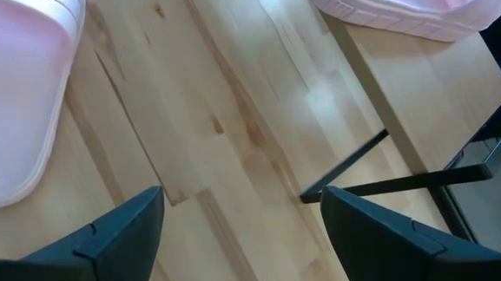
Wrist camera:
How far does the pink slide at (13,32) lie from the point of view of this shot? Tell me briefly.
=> Looks like 22.0 centimeters.
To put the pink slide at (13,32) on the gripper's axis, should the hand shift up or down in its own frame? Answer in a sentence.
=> Go up.
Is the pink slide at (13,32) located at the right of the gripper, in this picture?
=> Nope
